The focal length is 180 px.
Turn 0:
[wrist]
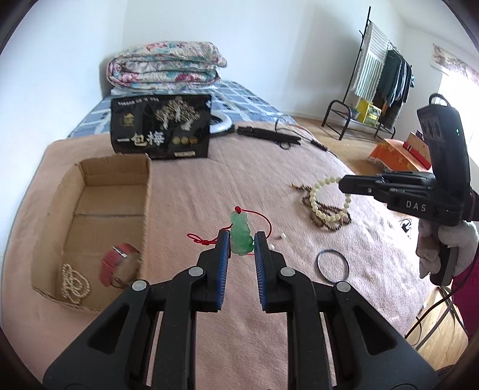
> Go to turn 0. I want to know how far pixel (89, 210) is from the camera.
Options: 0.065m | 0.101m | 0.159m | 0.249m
0.249m
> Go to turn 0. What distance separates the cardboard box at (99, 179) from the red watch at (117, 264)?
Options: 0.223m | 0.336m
0.223m
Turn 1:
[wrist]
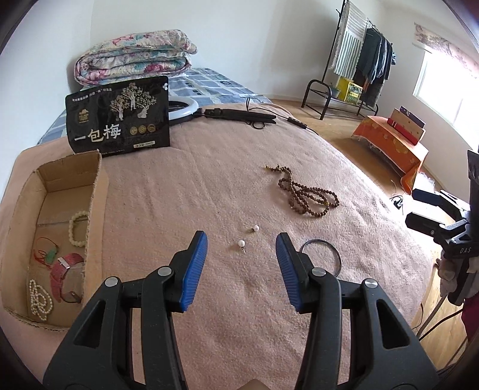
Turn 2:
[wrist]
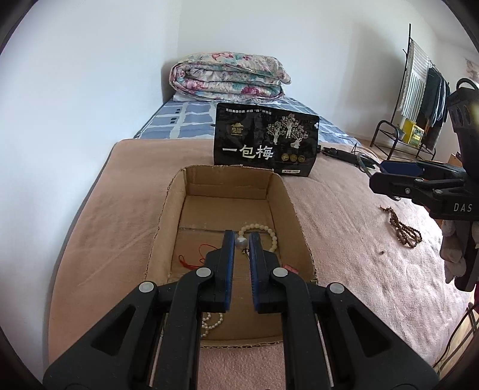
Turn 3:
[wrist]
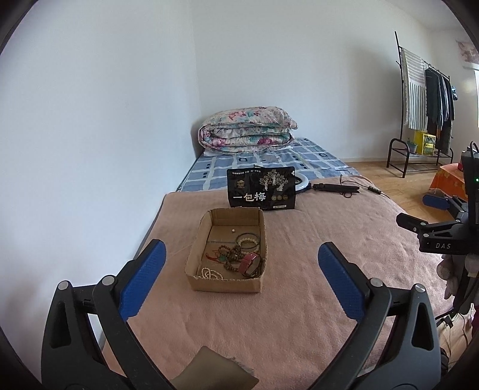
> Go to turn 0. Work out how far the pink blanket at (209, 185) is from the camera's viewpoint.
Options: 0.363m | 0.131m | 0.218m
0.363m
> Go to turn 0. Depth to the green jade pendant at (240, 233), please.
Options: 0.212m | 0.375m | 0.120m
0.120m
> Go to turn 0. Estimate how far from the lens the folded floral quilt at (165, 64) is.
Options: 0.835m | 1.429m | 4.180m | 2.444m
0.835m
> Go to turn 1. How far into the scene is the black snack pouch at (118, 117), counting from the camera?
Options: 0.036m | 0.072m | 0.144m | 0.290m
0.290m
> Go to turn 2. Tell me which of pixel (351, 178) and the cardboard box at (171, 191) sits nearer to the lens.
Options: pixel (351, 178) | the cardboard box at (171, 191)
the cardboard box at (171, 191)
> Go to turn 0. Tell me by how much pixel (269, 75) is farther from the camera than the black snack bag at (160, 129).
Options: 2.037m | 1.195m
1.195m
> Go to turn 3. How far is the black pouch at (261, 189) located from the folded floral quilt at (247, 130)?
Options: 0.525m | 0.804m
0.804m
